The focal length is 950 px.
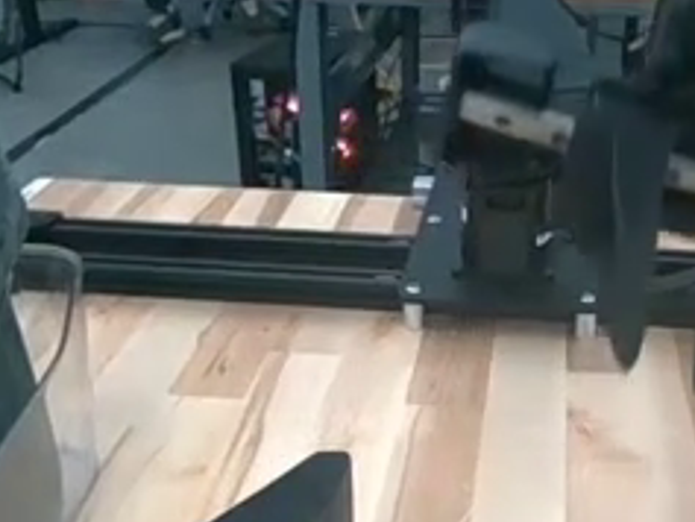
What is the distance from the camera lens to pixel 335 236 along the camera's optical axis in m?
0.683

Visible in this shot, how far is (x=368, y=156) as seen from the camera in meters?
2.551

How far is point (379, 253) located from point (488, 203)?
103 millimetres

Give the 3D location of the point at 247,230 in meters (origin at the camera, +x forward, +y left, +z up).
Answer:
(0.695, 0.069, 0.021)

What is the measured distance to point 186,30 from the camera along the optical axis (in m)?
4.347

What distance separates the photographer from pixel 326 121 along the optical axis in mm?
2193

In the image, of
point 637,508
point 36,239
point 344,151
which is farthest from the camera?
point 344,151

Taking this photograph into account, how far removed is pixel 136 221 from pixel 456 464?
35.1 centimetres

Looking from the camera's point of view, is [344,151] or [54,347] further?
[344,151]

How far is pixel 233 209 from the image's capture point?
2.496ft

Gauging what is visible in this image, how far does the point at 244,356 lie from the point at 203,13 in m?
3.906

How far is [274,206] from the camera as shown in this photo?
765 millimetres

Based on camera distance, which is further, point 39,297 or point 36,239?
point 36,239

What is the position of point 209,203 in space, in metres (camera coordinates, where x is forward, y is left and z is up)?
(0.777, 0.106, 0.044)

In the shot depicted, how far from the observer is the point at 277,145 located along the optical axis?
8.580 ft

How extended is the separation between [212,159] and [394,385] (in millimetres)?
2667

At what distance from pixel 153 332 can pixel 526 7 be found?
0.973ft

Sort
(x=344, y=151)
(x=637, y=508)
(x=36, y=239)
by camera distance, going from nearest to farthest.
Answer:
(x=637, y=508), (x=36, y=239), (x=344, y=151)

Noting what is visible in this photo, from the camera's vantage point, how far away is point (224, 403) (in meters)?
0.531

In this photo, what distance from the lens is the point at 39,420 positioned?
411mm

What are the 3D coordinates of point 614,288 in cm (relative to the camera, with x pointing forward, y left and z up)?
(31.3, -9.0, -0.9)

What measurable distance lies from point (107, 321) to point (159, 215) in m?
0.153

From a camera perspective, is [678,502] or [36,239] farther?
[36,239]
